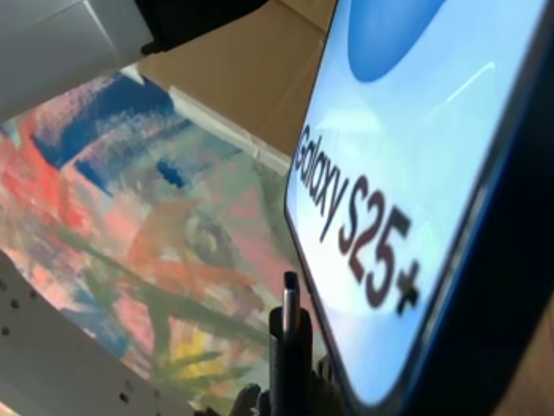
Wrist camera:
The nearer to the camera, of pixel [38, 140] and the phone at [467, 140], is the phone at [467, 140].
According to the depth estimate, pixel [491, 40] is 0.04 metres from the camera.
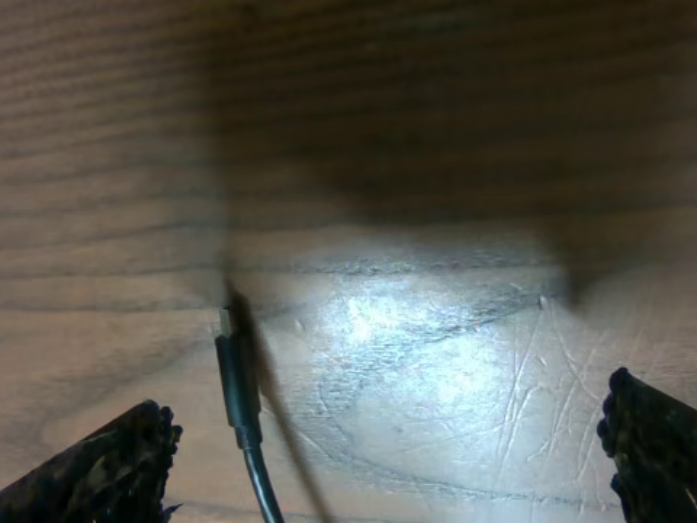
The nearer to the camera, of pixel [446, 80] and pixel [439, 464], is pixel [446, 80].
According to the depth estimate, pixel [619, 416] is 0.08 metres from the camera.
